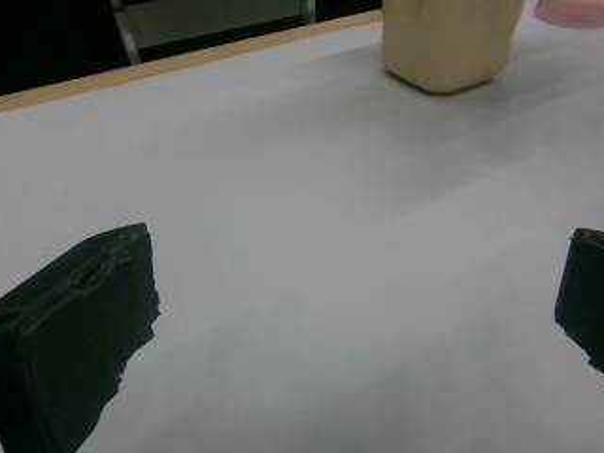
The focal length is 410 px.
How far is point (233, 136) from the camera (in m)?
0.28
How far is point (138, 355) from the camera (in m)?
0.16
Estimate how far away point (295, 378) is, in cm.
15.2
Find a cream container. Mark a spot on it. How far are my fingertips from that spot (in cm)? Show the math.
Where the fingertips would meet: at (352, 254), depth ≈ 11.4 cm
Cream container: at (452, 44), depth ≈ 28.6 cm
Ahead = object depth − fingertip depth = 28.6 − 11.4 = 17.2 cm
Right of the fingertips ≈ 8.5 cm
Down from the fingertips ≈ -13.6 cm
Distance = √(ahead² + right² + down²) = √(17.2² + 8.5² + (-13.6)²) = 23.5 cm
